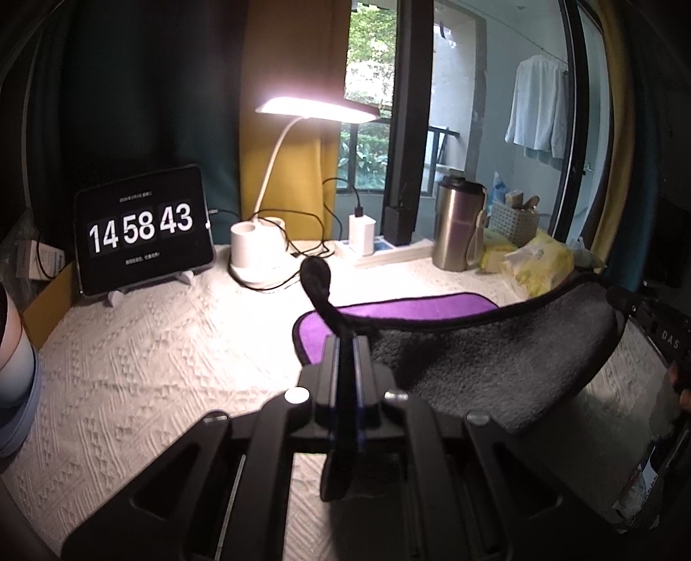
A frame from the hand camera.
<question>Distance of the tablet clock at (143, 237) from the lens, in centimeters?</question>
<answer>33.0 centimeters</answer>
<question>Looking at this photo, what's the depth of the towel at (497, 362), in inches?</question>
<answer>4.7 inches</answer>
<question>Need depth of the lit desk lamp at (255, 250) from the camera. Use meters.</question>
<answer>0.393 meters</answer>
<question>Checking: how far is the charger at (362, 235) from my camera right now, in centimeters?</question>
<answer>42.2 centimeters</answer>
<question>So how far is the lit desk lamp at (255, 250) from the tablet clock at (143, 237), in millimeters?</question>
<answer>195 millimeters</answer>
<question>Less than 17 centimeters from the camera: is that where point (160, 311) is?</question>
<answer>no</answer>
